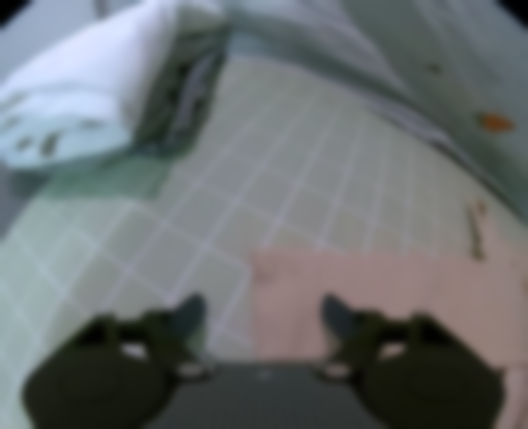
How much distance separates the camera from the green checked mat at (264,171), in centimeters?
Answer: 21.4 cm.
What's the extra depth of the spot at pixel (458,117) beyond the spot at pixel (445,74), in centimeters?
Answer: 3.6 cm.
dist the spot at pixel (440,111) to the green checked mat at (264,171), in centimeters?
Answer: 29.0 cm.
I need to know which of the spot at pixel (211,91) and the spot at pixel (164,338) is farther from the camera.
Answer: The spot at pixel (211,91).
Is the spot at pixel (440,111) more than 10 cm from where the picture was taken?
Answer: Yes.
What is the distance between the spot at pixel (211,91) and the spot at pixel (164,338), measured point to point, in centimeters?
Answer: 30.3 cm.
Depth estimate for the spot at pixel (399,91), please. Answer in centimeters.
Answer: 27.4 cm.
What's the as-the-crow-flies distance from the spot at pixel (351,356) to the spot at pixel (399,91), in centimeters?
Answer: 36.9 cm.
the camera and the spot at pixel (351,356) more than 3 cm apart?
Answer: Yes.
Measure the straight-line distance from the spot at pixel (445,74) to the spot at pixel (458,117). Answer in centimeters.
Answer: 6.9 cm.
